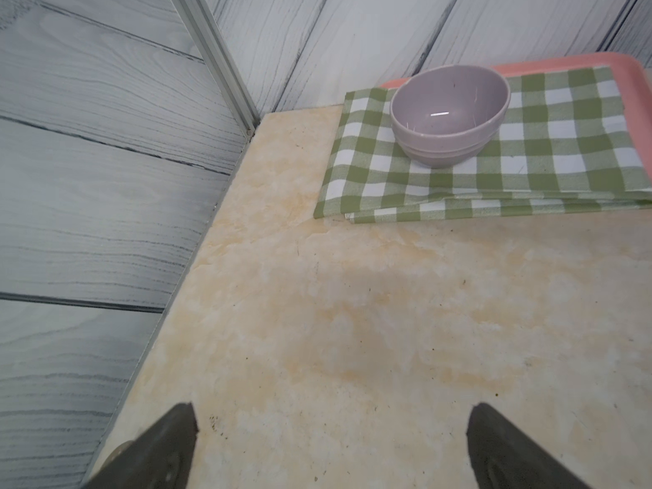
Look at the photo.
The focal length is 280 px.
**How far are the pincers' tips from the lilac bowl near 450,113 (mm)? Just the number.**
331

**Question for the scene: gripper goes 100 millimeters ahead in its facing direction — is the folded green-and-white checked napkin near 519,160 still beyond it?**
Yep

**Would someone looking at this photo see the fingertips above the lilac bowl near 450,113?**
Nope

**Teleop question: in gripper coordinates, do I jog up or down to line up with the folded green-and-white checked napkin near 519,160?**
up

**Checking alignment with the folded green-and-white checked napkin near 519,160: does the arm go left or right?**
right

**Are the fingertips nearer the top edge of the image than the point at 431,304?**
Nope

